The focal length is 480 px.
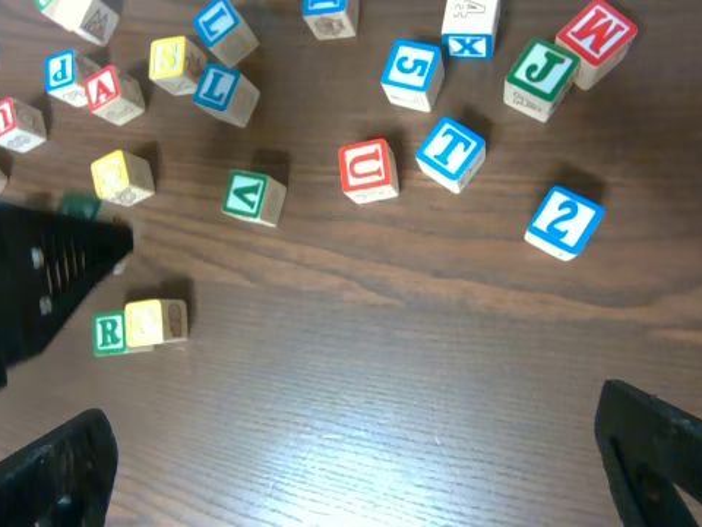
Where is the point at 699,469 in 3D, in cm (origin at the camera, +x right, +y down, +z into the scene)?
(5.0, 3.0, 6.9)

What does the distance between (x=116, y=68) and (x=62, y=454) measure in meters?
0.358

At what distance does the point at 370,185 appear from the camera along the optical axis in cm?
28.8

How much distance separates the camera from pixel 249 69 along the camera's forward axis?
1.164 ft

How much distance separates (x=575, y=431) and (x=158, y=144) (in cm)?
35.3

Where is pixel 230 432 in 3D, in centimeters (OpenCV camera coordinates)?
(-8.5, 11.9, 33.1)

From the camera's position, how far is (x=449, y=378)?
29.4cm

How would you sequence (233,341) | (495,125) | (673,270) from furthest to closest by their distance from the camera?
(233,341), (495,125), (673,270)

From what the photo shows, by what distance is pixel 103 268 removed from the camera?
0.227 metres

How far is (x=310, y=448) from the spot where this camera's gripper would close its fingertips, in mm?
238

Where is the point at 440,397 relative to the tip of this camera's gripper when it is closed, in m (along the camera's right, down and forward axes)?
(0.058, 0.048, 0.199)

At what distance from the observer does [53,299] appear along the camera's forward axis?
196mm

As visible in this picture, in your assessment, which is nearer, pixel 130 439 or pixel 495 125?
pixel 495 125

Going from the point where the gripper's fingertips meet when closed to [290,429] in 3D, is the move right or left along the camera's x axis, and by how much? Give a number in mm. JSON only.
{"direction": "left", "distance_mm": 39}

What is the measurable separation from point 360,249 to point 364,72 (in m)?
0.124

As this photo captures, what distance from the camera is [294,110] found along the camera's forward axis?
1.120ft

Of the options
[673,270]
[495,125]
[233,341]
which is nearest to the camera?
[673,270]

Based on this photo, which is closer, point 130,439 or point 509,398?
point 509,398

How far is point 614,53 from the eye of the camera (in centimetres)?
26.1

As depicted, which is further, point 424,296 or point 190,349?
point 190,349

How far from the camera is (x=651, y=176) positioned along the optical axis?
0.274 meters

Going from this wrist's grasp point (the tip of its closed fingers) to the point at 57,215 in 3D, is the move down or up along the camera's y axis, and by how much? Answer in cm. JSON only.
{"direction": "up", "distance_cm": 5.4}

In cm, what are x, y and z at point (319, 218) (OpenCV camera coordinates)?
(-2.2, -3.1, 32.8)

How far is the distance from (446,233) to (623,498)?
0.224m

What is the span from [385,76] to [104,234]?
0.609ft

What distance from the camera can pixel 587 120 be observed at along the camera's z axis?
0.286m

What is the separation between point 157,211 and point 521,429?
299 millimetres
